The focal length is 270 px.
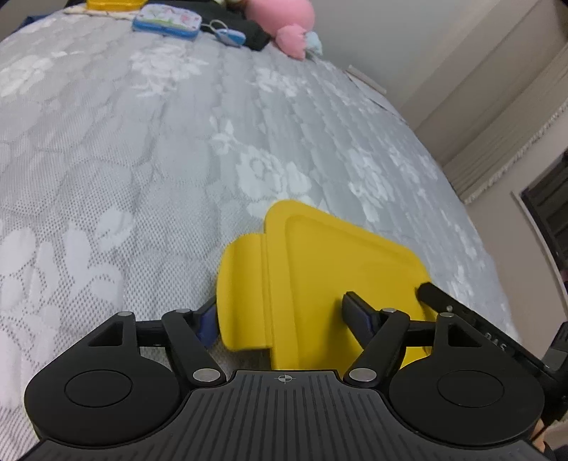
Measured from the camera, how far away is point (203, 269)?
19.0 cm

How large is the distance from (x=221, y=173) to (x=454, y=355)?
0.245 m

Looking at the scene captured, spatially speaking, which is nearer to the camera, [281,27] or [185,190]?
[185,190]

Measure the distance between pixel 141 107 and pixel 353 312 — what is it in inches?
11.57

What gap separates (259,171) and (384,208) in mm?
223

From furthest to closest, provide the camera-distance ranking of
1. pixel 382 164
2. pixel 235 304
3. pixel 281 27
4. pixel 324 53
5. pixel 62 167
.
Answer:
pixel 324 53 > pixel 281 27 > pixel 382 164 > pixel 62 167 > pixel 235 304

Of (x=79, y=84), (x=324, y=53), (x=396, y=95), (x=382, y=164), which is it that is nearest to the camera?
(x=79, y=84)

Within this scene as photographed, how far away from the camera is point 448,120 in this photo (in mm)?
1330

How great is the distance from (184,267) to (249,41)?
2.013 ft

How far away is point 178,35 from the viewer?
0.399m

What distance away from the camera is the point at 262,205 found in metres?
0.262

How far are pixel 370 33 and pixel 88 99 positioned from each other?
1225 mm

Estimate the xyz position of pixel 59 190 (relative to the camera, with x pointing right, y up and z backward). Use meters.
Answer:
(-0.175, 0.034, -0.150)

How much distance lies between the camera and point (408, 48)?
97.6 cm

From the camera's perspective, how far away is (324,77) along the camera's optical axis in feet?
2.438

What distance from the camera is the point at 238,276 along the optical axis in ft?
0.428

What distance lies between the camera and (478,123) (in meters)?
1.330

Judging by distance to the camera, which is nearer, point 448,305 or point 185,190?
point 448,305

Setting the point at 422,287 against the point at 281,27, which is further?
the point at 281,27

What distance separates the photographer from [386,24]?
34.58 inches

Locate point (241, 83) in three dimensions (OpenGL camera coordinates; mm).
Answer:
(-74, 261, -404)

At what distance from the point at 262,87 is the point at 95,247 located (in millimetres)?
414

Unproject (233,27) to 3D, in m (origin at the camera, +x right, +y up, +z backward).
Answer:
(-0.123, 0.501, -0.491)
